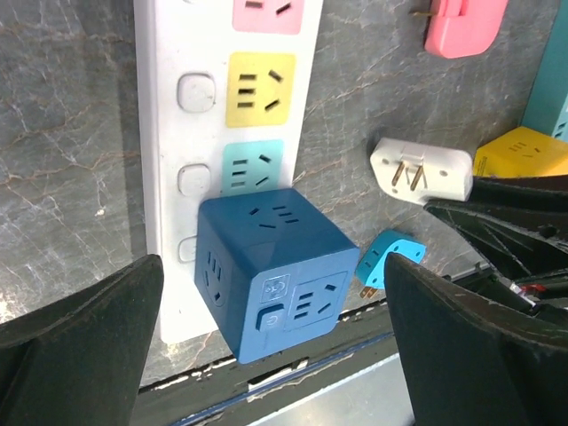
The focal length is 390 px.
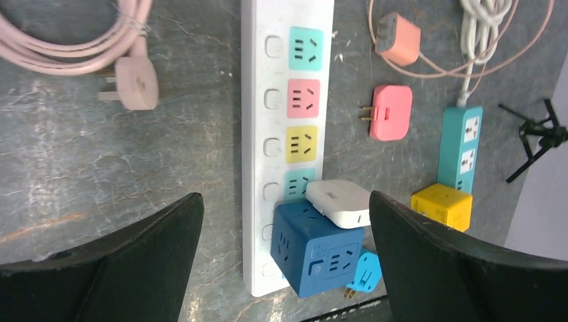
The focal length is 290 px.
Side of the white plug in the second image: left.
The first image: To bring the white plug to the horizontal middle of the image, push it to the left.
